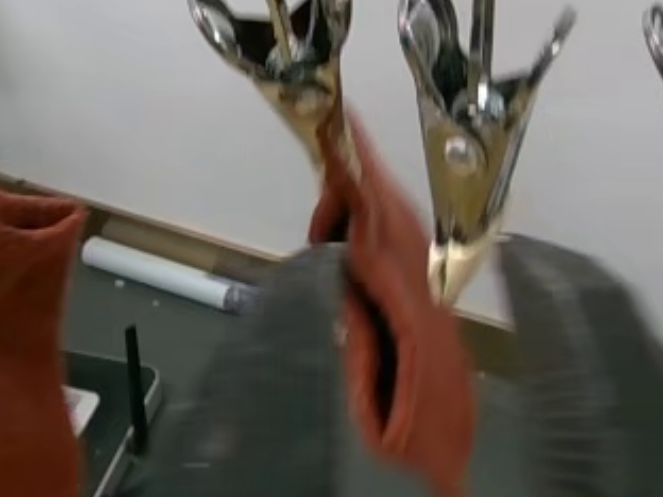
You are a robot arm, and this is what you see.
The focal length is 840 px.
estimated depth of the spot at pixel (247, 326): 3.4 in
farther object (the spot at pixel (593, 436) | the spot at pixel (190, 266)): the spot at pixel (190, 266)
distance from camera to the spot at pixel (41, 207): 8.8 in
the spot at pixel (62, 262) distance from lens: 9.1 in
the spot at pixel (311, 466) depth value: 2.7 in
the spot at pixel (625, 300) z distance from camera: 3.3 in
